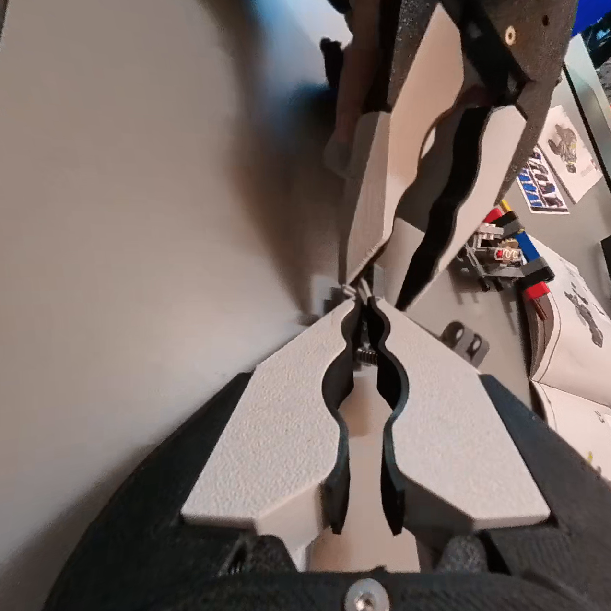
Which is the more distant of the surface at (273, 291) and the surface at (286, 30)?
The surface at (286, 30)
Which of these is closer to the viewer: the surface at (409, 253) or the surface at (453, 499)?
The surface at (453, 499)
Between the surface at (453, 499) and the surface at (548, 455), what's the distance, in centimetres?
2.2 cm
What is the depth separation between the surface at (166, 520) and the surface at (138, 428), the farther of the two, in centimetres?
6.3 cm
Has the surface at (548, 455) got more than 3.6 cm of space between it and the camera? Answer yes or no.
Yes
